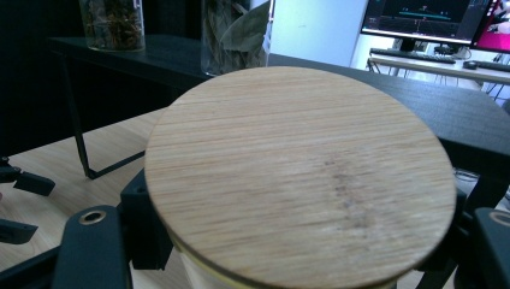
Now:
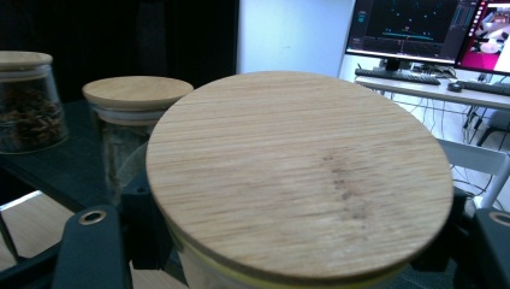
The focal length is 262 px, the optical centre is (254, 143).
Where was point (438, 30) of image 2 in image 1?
[456, 10]
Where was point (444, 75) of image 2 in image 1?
[459, 55]
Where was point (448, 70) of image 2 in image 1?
[463, 50]
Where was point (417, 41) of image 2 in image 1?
[434, 21]
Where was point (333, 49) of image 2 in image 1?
[349, 30]
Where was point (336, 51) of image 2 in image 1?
[351, 31]
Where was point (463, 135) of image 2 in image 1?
hidden
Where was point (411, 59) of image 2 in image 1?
[427, 39]
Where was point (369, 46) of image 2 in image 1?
[385, 25]
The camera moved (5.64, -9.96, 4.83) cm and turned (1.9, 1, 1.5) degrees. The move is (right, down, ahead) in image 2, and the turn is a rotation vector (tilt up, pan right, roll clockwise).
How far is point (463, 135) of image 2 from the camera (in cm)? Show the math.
Same point in image 1: hidden, so can't triangulate
Depth ≈ 282.1 cm
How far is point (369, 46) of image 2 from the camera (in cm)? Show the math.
Same point in image 1: (385, 25)
Lens distortion: small
Without the rotation = (385, 25) rotated by (-1.9, -1, -1.5) degrees = (375, 33)
Disparity in y = 33 - 46 = -13 px
Pixels from centre = 33 - 143 = -110 px
Depth = (focal length × move down - pixels from centre × move ahead) / disparity = (262 × (-9.96) - (-110) × 4.83) / (-13) = (-2609.52 - (-531.3)) / (-13) = -2078.22 / (-13) = 159.9 cm
